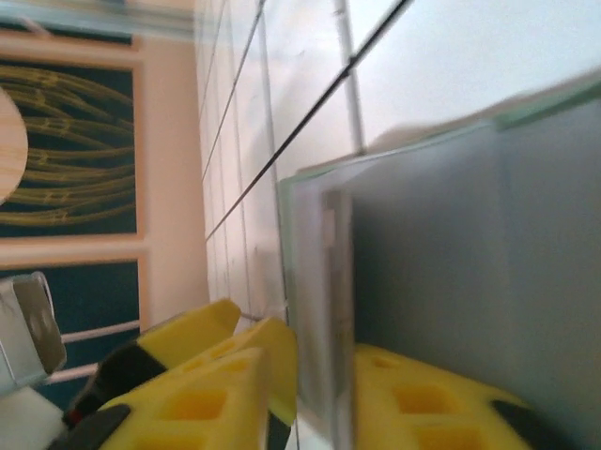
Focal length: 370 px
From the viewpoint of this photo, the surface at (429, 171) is 9 cm away.
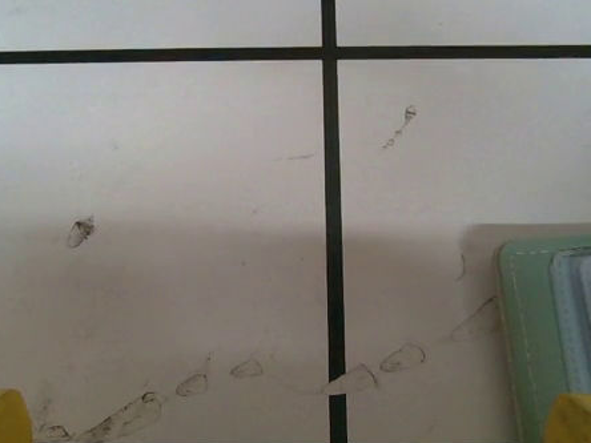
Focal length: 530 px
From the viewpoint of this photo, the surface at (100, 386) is 12 cm away.
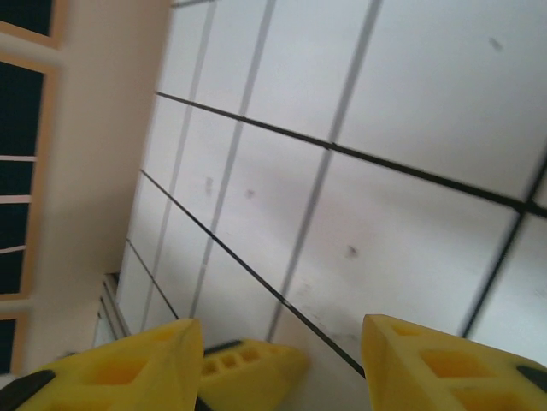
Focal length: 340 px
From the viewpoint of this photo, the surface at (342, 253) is 18 cm away.
